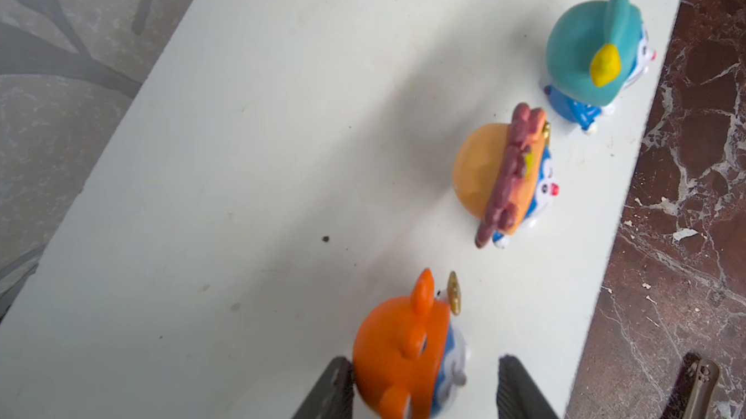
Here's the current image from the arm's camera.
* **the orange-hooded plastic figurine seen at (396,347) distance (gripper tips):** 1.8 centimetres
